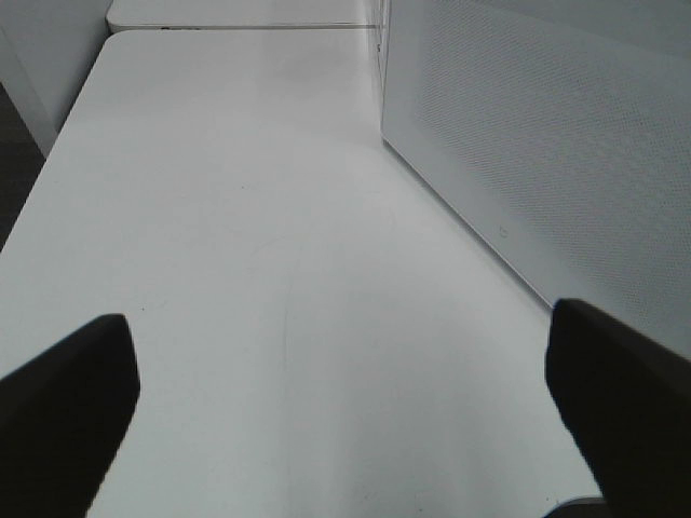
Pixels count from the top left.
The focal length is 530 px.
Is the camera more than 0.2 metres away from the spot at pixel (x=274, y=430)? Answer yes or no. Yes
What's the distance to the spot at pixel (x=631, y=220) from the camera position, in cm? 31.3 centimetres
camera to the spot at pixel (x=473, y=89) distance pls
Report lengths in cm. 39.0 centimetres
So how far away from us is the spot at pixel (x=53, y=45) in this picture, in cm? 57.1 centimetres
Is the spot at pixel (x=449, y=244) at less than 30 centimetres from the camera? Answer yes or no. No
